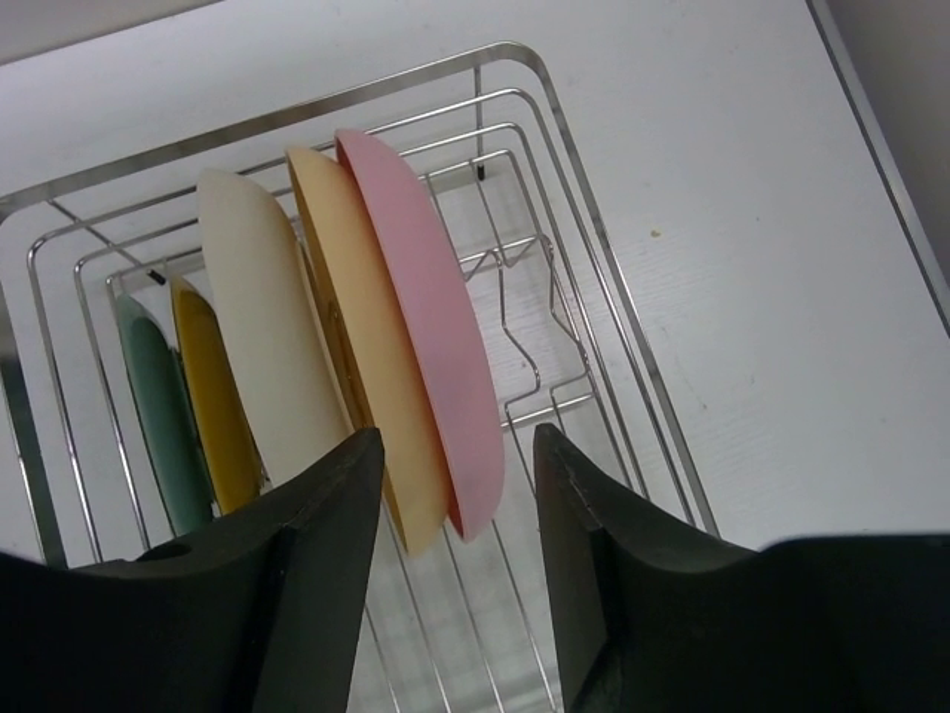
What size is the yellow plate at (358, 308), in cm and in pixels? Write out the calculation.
Real size: about 15.2 cm
Edge pixels: (310, 150), (430, 542)
Apparent size = sqrt((430 - 310)^2 + (542 - 150)^2) = 410 px
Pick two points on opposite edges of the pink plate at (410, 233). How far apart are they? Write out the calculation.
Real size: about 14.9 cm
Edge pixels: (376, 138), (493, 514)
Apparent size = sqrt((493 - 376)^2 + (514 - 138)^2) = 394 px
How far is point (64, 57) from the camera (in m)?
0.414
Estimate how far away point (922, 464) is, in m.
0.388
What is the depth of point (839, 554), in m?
0.033
